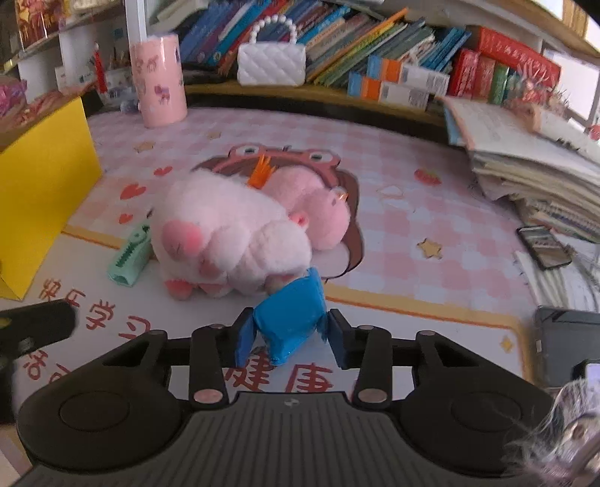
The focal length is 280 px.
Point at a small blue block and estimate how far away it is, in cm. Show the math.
Location: (290, 315)
Edges: (264, 338), (324, 296)
Size in pixels = √((324 − 264)² + (338 − 296)²) = 73 px
Actual size ≈ 3.6 cm
Distance from the camera = focal length × actual size / size in pixels = 280 × 3.6 / 73 = 13.8 cm
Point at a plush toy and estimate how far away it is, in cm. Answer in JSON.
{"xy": [219, 235], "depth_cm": 14.7}
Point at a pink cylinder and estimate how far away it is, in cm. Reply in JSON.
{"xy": [155, 58], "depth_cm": 34.1}
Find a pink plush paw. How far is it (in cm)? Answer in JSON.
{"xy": [180, 290], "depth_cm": 18.4}
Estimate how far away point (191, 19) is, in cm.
43.0
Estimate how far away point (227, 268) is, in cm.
15.8
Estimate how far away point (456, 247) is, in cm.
24.1
